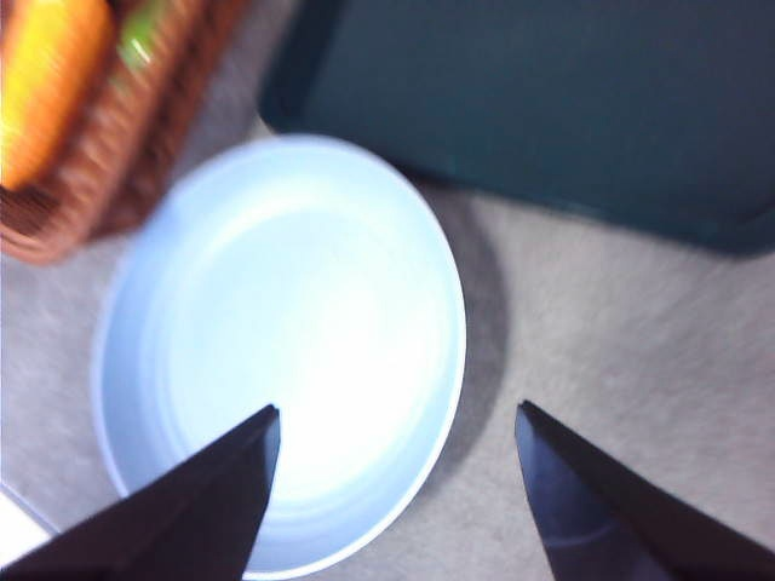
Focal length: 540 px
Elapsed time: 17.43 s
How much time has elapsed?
The elapsed time is 17.43 s.
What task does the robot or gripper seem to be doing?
Possibly reaching toward the tabletop items
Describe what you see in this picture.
A gripper's two dark fingers are above a grey surface that holds a pale blue round dish, a dark tray and a brown woven basket with orange and green items in it.
Estimate how much forward motion is left before the fingertips draw level with the round light-blue plate near (x=182, y=315).
About 0.176 m.
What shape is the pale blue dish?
Round
